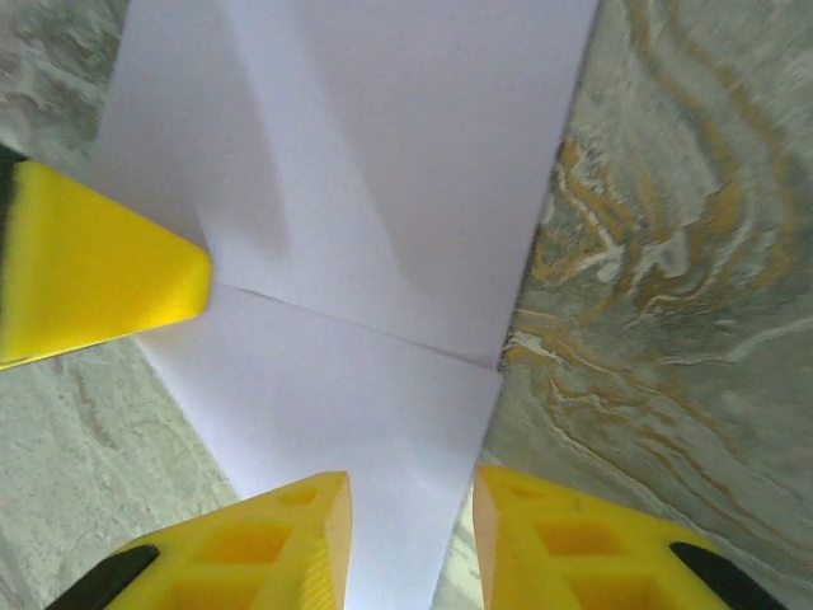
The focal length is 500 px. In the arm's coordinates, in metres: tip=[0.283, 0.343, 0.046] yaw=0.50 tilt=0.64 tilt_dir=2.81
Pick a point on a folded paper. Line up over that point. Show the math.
Folded paper: pixel (381, 192)
Going straight down, the gripper lands at: (464, 456)
Offset right in the image ≈ -0.020 m
Offset up in the image ≈ 0.064 m
Image right, in the arm's axes = (cos(yaw), sin(yaw)) = (cos(0.50), sin(0.50)) = (0.878, 0.479)
Image up, in the arm's axes = (-sin(yaw), cos(yaw)) = (-0.479, 0.878)
Move = offset right × image right + offset up × image up = -0.020 × (0.878, 0.479) + 0.064 × (-0.479, 0.878) = (-0.048, 0.047) m
Goal = tip + move = (0.283, 0.343) + (-0.048, 0.047) = (0.235, 0.390) m
Length of the move = √((-0.048)² + 0.047²) = 0.067 m
Lined up already (within 0.02 m)? 0.067 ≥ 0.02, so no
